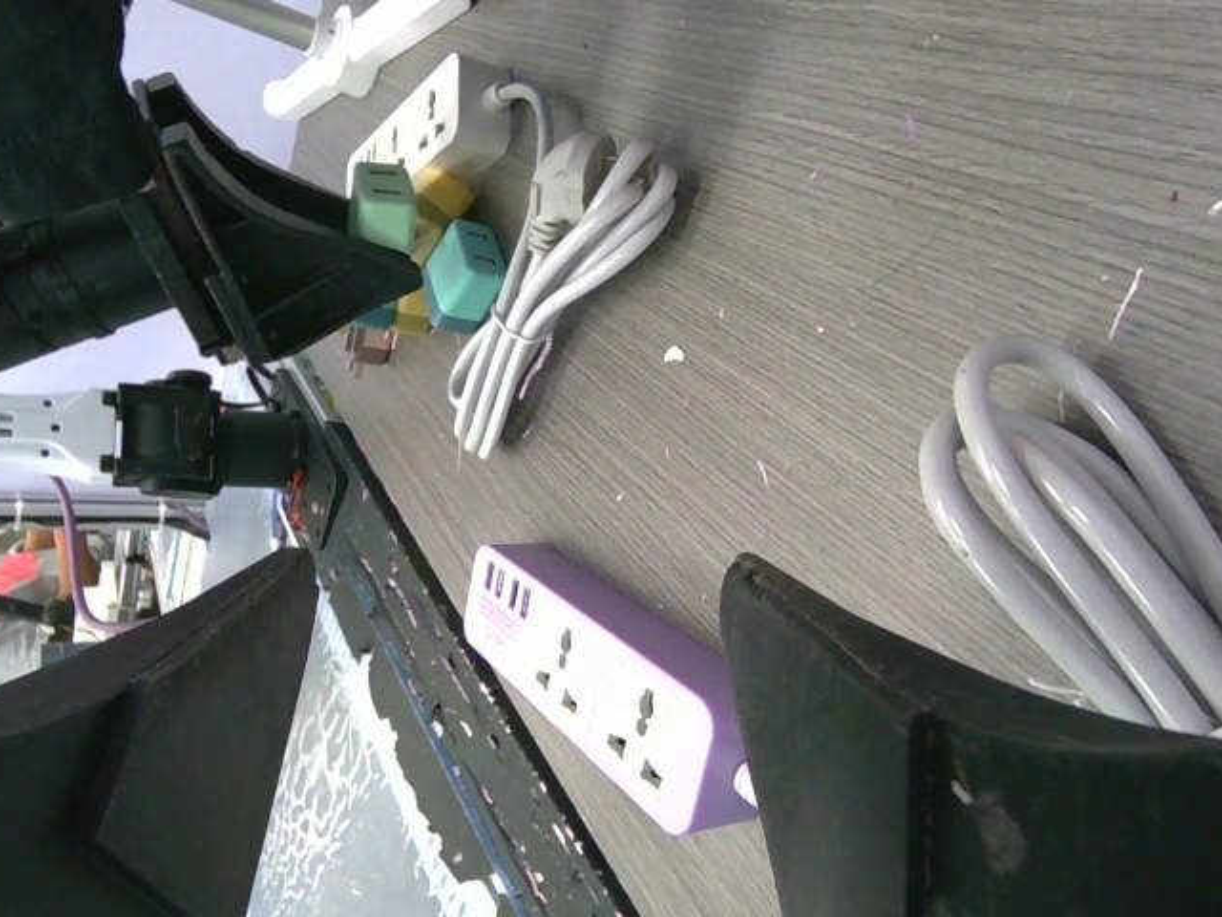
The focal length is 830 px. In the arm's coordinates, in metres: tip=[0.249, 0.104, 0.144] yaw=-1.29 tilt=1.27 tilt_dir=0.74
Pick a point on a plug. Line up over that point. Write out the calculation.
Plug: pixel (613, 673)
Going straight down, the gripper lands at: (927, 578)
Gap right in the picture ≈ -0.104 m
Gap up in the picture ≈ -0.031 m
Picture right, in the arm's axes = (cos(yaw), sin(yaw)) = (cos(-1.29), sin(-1.29)) = (0.277, -0.961)
Picture up, in the arm's axes = (-sin(yaw), cos(yaw)) = (0.961, 0.277)
Move = gap right * picture right + gap up * picture up = -0.104 * (0.277, -0.961) + (-0.031) * (0.961, 0.277) = (-0.059, 0.091) m
Target = tip + move = (0.249, 0.104) + (-0.059, 0.091) = (0.190, 0.195) m
Length of the move = sqrt((-0.059)^2 + 0.091^2) = 0.108 m
Already lined up (within 0.02 m)? 0.108 >= 0.02, so no
